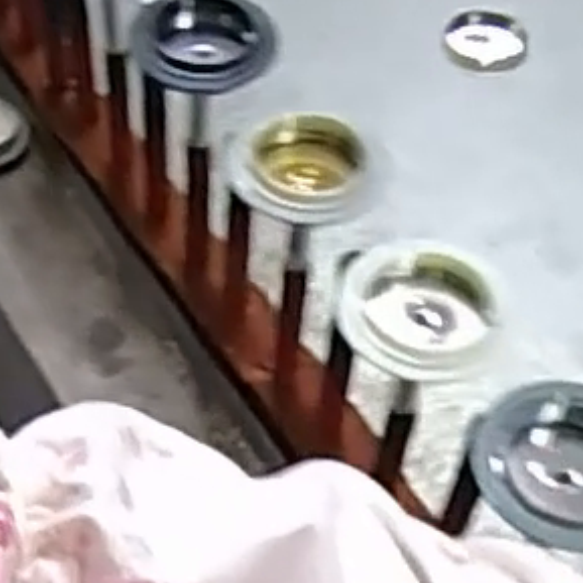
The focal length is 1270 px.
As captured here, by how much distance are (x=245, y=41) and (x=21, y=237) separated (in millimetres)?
253

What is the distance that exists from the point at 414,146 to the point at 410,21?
0.595 feet

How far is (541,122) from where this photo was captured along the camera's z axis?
973mm

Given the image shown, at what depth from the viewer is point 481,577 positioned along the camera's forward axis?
353mm

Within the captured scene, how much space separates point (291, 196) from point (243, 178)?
0.026 m

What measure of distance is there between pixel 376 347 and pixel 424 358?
0.85 inches

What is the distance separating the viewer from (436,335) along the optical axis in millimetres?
577

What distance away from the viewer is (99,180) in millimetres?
883

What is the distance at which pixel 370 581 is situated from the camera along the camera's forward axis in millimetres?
326

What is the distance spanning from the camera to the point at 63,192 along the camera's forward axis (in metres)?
0.893

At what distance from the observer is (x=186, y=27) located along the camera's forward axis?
0.726 metres

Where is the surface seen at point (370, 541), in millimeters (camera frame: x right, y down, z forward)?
(21, 67, 336)

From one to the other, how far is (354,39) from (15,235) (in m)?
0.353

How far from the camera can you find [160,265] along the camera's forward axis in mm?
841

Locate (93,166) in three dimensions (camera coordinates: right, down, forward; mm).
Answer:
(-138, -86, 887)

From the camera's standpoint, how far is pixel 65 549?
302 millimetres

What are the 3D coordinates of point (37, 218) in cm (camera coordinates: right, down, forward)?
(-17.9, -5.1, 89.1)
